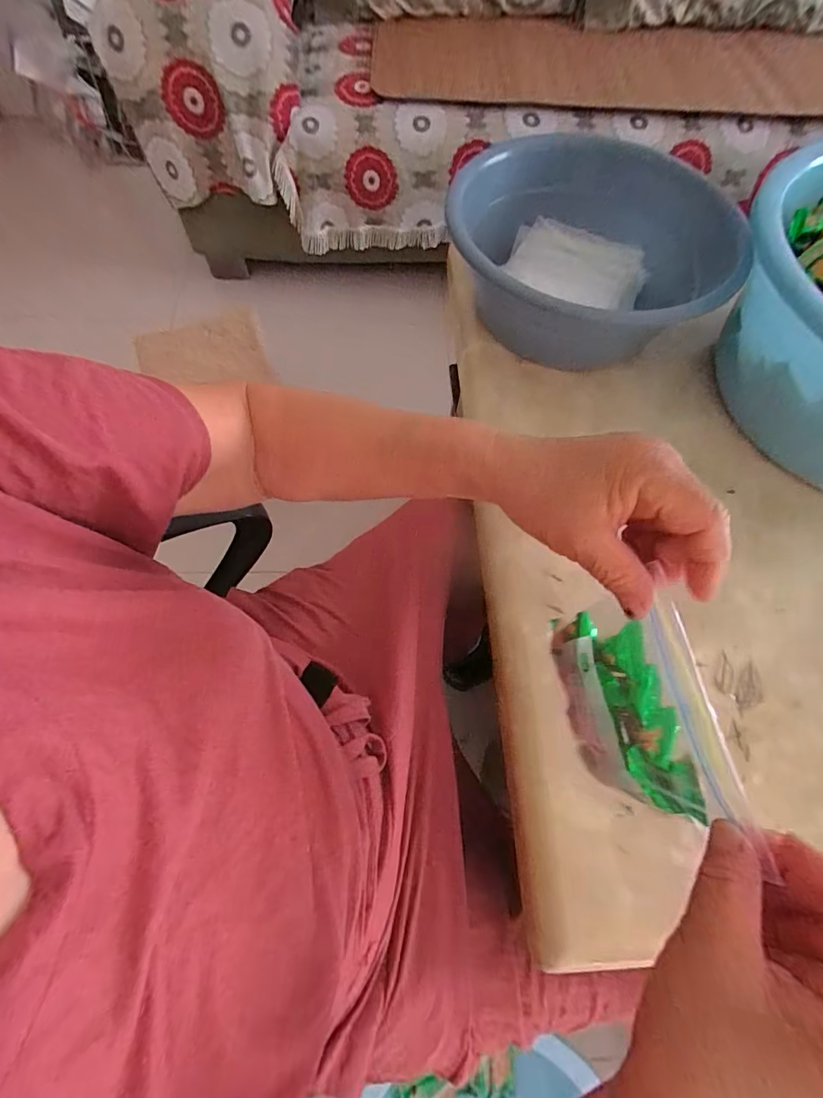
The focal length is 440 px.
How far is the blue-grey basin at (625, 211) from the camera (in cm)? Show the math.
Edges: (448, 235), (751, 235)
True span ≈ 38.0 cm
Apparent span = 751 - 448 = 303 px
Depth = focal length × true span / apparent span = 440 × 38.0 / 303 = 55.2 cm
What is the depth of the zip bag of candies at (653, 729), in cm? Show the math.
Edges: (606, 598), (690, 822)
True span ≈ 12.6 cm
Apparent span = √((690 - 606)² + (822 - 598)²) = 239 px
Depth = focal length × true span / apparent span = 440 × 12.6 / 239 = 23.2 cm
